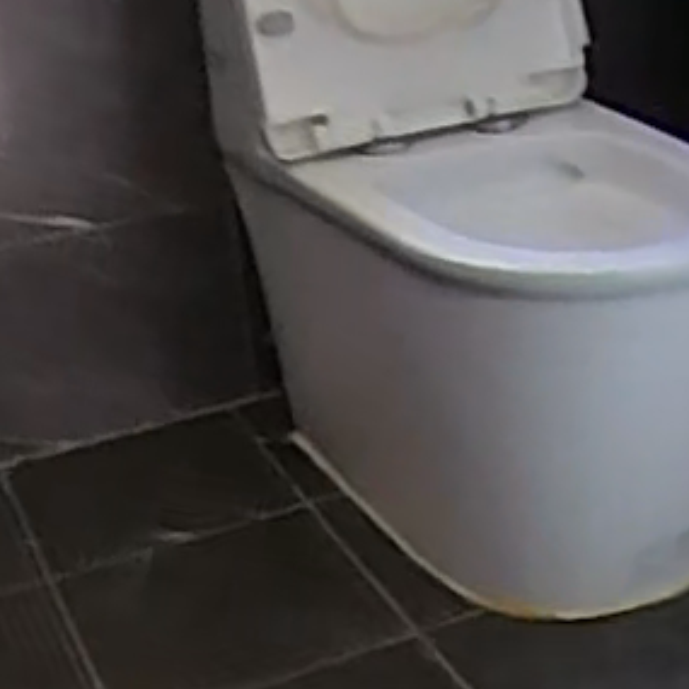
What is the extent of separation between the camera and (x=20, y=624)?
1.60m

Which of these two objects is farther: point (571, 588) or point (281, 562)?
point (281, 562)

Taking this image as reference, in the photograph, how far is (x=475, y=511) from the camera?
4.817 feet

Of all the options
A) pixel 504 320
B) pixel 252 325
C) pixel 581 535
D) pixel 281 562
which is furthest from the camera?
pixel 252 325

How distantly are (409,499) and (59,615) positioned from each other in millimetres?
406

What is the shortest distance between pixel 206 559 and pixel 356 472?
201 mm

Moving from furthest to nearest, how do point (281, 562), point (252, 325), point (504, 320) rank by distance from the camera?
point (252, 325) → point (281, 562) → point (504, 320)

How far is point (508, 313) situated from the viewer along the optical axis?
4.163ft

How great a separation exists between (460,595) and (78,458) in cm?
52.0

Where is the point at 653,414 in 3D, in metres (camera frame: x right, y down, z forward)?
(0.287, 0.065, 1.348)

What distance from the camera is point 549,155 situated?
1.58 meters

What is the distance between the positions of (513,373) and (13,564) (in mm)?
661

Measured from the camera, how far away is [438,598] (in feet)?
5.14

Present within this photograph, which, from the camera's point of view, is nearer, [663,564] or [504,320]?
[504,320]

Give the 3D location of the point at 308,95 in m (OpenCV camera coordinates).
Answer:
(-0.038, -0.263, 1.563)

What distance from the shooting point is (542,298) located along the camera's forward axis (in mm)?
1249

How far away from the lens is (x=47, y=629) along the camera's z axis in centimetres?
159.5

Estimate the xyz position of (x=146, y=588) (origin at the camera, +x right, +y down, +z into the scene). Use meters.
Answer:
(-0.222, 0.275, 1.668)

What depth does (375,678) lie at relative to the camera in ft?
4.41

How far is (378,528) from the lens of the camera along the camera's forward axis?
1621 mm

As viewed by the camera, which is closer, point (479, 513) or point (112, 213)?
point (479, 513)

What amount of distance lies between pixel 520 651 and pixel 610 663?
87 millimetres

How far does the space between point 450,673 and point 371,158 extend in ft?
1.80
